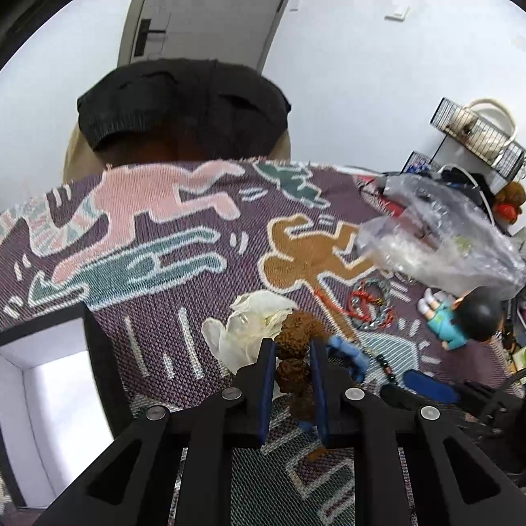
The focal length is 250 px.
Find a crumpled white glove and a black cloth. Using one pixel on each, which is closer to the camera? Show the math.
Crumpled white glove: at (249, 328), depth ≈ 18.3 cm
Black cloth: at (184, 101), depth ≈ 37.2 cm
Comparison: 18.3 < 37.2
Closer to the camera: crumpled white glove
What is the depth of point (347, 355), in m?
0.16
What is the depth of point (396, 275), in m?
0.32
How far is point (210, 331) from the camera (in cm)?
19.1
